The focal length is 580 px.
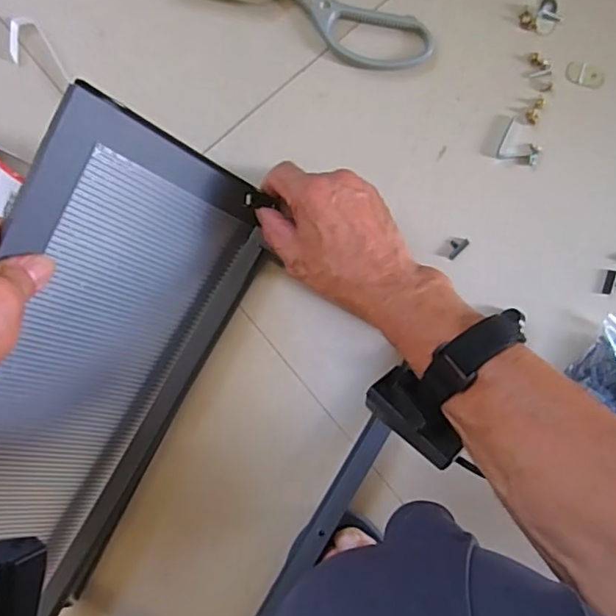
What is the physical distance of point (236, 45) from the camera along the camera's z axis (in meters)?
0.452

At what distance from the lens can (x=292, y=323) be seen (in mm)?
468

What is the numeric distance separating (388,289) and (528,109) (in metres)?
0.211

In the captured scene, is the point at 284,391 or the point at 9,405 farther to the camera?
the point at 284,391

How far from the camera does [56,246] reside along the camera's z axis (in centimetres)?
35.7

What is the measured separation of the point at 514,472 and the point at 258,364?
23.6 centimetres

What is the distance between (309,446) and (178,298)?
162 mm

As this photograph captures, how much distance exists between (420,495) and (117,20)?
17.29 inches

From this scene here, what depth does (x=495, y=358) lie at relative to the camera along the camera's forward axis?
0.318 metres

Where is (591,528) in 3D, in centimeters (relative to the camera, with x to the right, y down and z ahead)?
(13.2, 10.2, 25.9)

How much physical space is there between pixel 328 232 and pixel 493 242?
0.158 m

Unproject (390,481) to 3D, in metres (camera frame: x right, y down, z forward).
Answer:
(0.070, 0.144, 0.472)

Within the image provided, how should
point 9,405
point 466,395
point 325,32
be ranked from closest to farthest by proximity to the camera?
point 466,395
point 9,405
point 325,32

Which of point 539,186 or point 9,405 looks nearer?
point 9,405

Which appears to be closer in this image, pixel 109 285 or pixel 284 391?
pixel 109 285

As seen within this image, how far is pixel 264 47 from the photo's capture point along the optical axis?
0.451 m

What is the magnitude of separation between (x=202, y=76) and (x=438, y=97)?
0.184 m

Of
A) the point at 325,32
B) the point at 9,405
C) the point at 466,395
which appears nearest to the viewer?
the point at 466,395

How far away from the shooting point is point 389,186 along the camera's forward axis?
457mm

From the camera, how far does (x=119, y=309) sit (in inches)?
16.03

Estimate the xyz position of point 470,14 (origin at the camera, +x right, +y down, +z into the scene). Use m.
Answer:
(0.126, -0.224, 0.444)

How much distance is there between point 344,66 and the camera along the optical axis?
45.1 cm

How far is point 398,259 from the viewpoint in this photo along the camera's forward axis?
375mm
